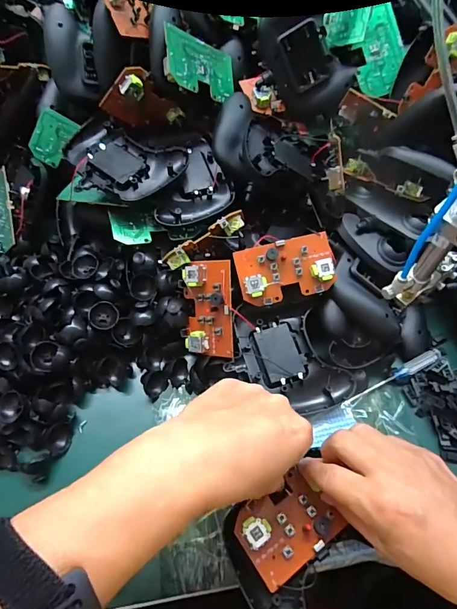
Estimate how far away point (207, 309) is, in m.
0.367
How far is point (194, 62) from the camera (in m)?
0.398
